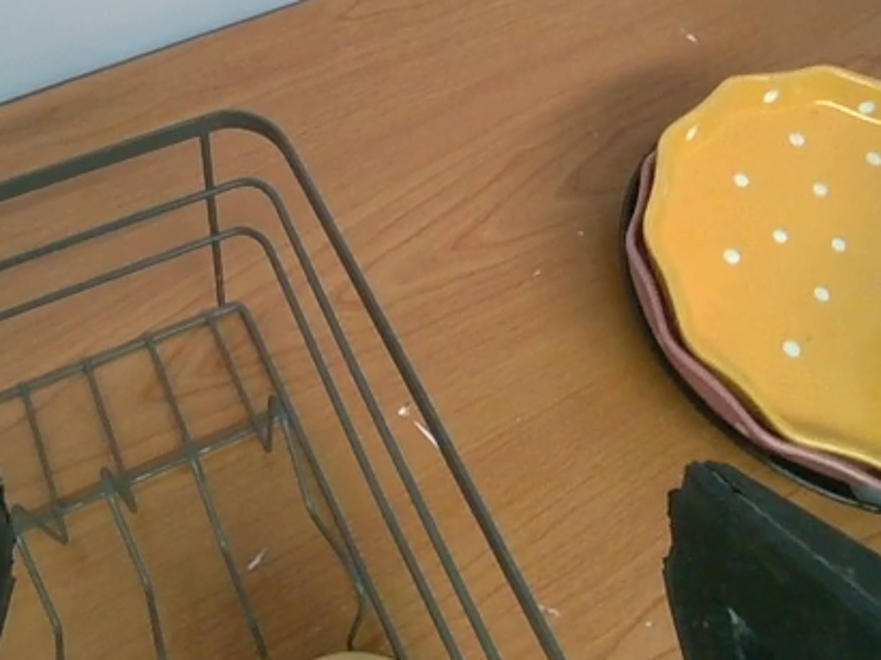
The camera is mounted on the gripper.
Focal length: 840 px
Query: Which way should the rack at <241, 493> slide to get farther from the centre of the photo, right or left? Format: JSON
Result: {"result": "left"}
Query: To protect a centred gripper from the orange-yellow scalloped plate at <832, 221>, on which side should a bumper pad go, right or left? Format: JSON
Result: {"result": "right"}
